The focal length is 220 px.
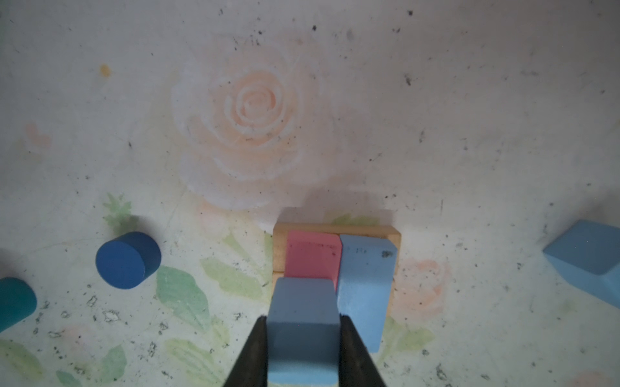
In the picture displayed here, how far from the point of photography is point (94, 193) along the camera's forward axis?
0.138 m

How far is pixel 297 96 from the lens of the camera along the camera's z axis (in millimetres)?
125

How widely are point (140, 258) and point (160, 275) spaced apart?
0.024m

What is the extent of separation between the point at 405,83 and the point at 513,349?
190 millimetres

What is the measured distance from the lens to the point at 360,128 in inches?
5.03

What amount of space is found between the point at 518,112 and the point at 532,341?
150mm

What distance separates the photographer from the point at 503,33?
117 millimetres

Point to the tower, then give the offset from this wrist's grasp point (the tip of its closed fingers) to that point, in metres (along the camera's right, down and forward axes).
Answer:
(312,258), offset (0.005, -0.024, 0.019)

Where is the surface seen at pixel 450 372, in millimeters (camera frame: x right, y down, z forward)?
(110, 117, 162)

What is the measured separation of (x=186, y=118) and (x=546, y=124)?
0.210 metres

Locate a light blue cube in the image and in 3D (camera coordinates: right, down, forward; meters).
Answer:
(302,301), at (-0.001, 0.039, 0.095)

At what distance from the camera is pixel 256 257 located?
14.5 centimetres

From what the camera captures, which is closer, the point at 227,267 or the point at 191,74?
the point at 191,74

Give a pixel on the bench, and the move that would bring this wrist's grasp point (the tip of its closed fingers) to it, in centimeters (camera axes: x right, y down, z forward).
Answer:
(436,134), offset (7.9, -8.9, 3.4)

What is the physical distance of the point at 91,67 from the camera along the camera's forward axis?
123 mm

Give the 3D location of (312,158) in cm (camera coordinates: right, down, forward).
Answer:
(0.5, -2.6, 13.2)

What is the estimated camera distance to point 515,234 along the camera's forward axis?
0.139 meters

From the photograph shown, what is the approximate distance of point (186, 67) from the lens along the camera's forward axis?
4.82 inches
